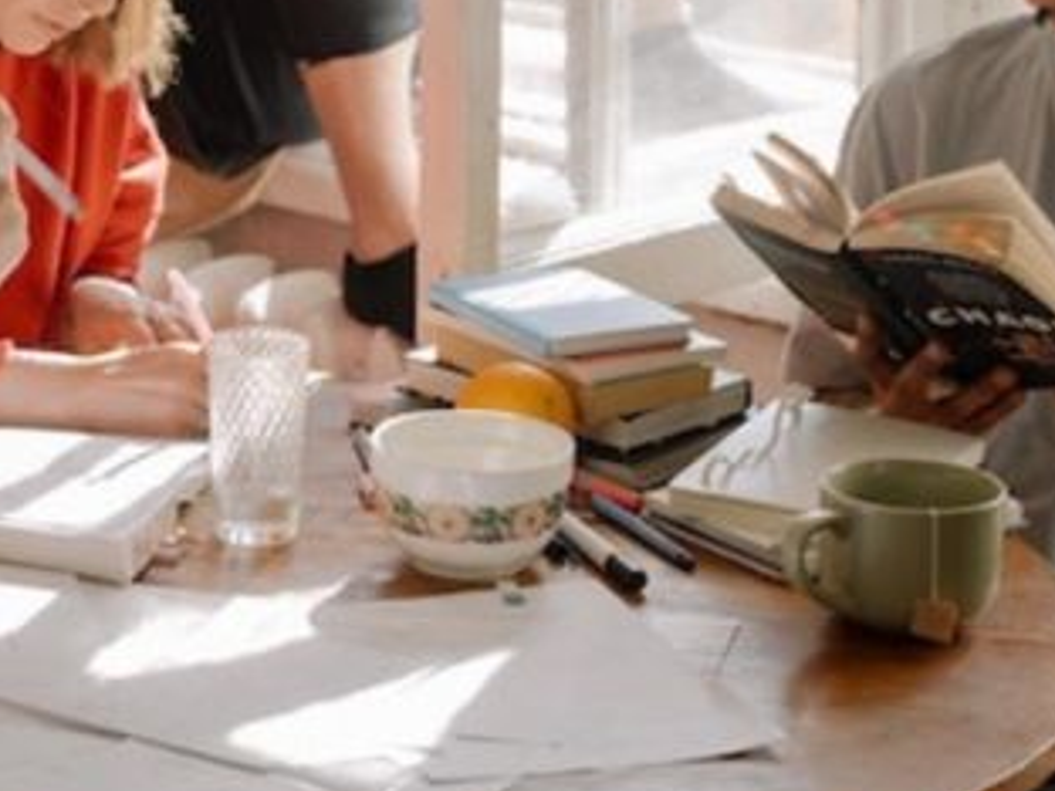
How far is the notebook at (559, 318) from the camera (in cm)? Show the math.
Edges: (429, 293), (691, 332)
True span across the view ~ 17.4 cm
Span in the image = sqrt((691 - 429)**2 + (332 - 293)**2) = 265 px
Focal length ~ 3680 px
Distance = focal length * true span / span in the image = 3680 * 17.4 / 265 = 241.6 cm
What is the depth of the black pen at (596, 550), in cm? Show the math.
Edges: (557, 523), (646, 590)
True span across the view ~ 6.5 cm
Span in the image = sqrt((646 - 557)**2 + (590 - 523)**2) = 111 px
Distance = focal length * true span / span in the image = 3680 * 6.5 / 111 = 215.5 cm
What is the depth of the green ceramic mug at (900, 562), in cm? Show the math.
Edges: (781, 547), (1006, 547)
True span across the view ~ 12.4 cm
Span in the image = 1006 - 781 = 225 px
Distance = focal length * true span / span in the image = 3680 * 12.4 / 225 = 202.8 cm
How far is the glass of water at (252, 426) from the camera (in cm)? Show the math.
Edges: (259, 326), (259, 553)
True span across the view ~ 13.6 cm
Span in the image = 553 - 326 = 227 px
Distance = focal length * true span / span in the image = 3680 * 13.6 / 227 = 220.5 cm
